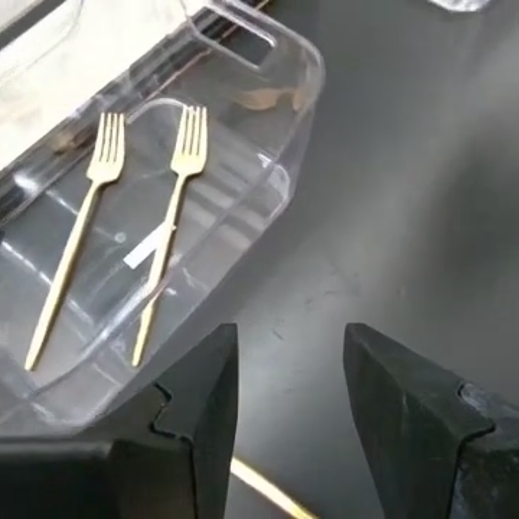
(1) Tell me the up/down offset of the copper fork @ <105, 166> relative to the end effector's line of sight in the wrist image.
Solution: up by 0.006 meters
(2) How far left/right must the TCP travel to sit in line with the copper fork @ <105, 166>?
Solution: left by 0.117 meters
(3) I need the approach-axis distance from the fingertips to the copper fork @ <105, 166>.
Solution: 0.249 meters
